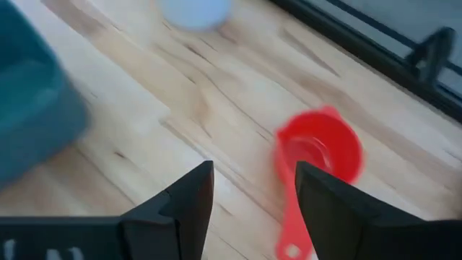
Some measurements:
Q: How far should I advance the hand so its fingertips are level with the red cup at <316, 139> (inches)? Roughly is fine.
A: 5 inches
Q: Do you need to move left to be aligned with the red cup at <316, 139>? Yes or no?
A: no
